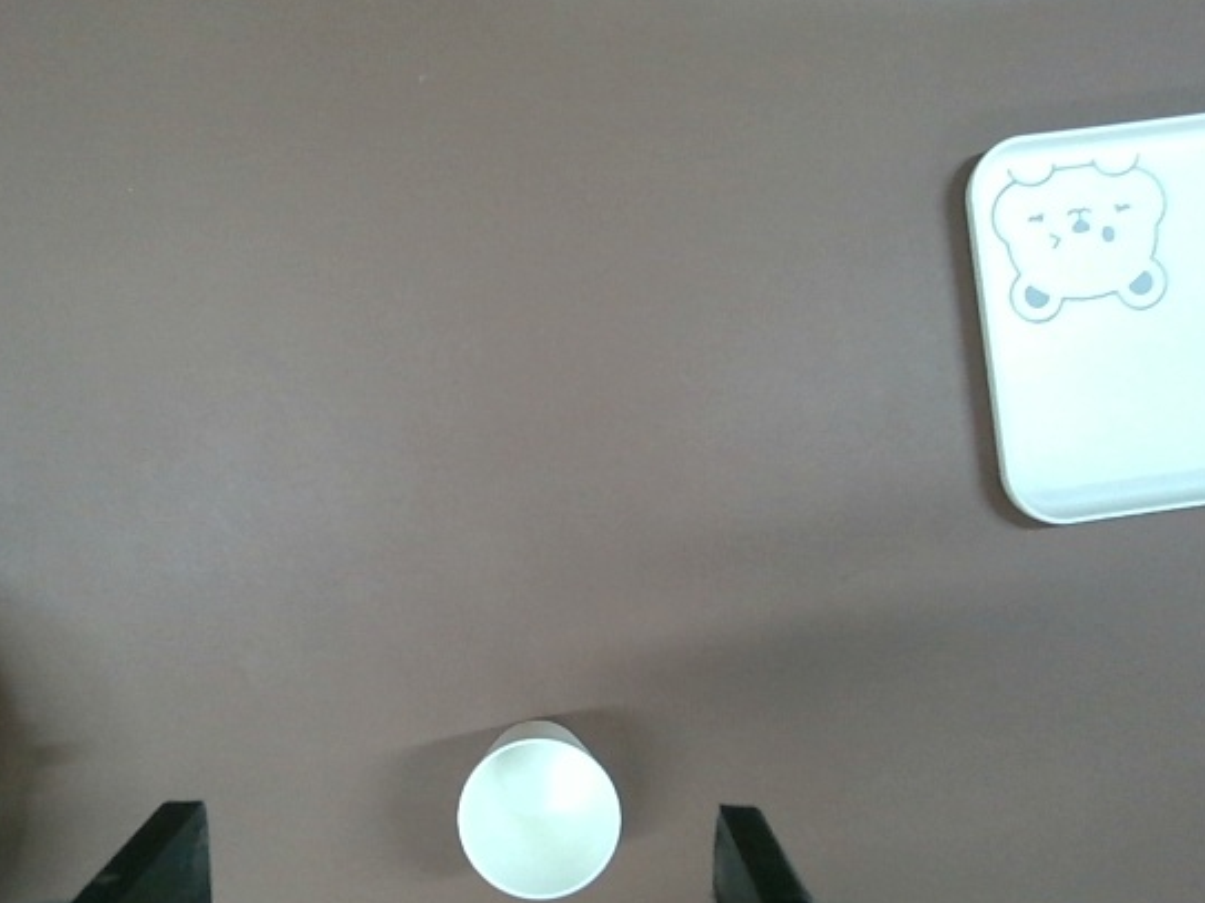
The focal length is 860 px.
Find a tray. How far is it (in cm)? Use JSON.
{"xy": [1092, 218], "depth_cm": 49.4}
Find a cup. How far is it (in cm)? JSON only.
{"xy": [540, 855], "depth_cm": 43.5}
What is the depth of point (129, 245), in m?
0.481
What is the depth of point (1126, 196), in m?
0.494
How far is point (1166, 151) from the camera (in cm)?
49.5
